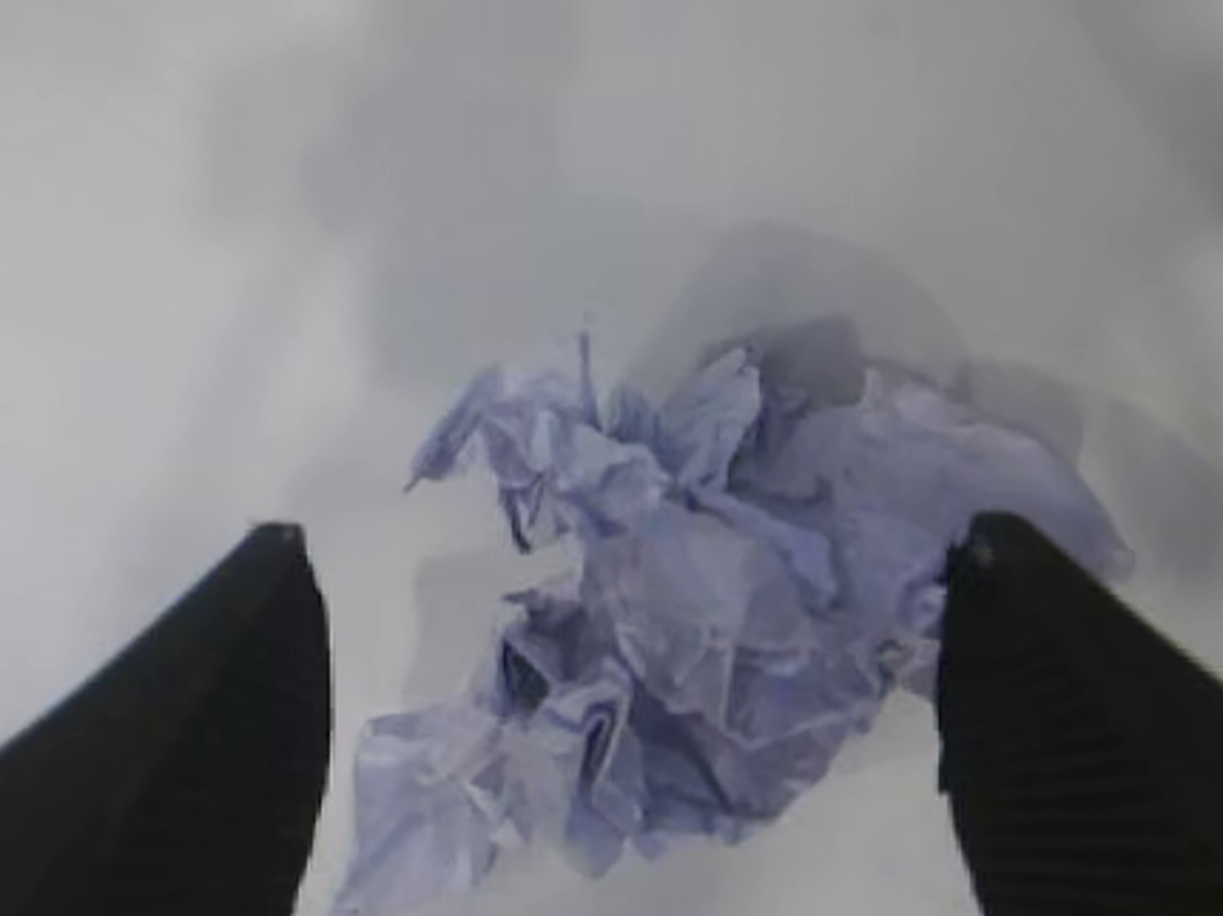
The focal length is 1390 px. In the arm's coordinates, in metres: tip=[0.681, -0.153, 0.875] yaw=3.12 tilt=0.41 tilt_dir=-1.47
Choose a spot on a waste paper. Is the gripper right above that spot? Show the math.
Waste paper: at (718, 618)
Going straight down, the gripper lands at: (635, 487)
Offset right in the picture ≈ 0.009 m
Offset up in the picture ≈ -0.014 m
Picture right, in the arm's axes = (cos(yaw), sin(yaw)) = (cos(3.12), sin(3.12)) = (-1.000, 0.022)
Picture up, in the arm's axes = (-sin(yaw), cos(yaw)) = (-0.022, -1.000)
Move = offset right * picture right + offset up * picture up = 0.009 * (-1.000, 0.022) + (-0.014) * (-0.022, -1.000) = (-0.009, 0.014) m
Target = tip + move = (0.681, -0.153) + (-0.009, 0.014) = (0.672, -0.139) m
Distance to move = sqrt((-0.009)^2 + 0.014^2) = 0.017 m
Lined up (within 0.02 m)? 0.017 < 0.02, so yes
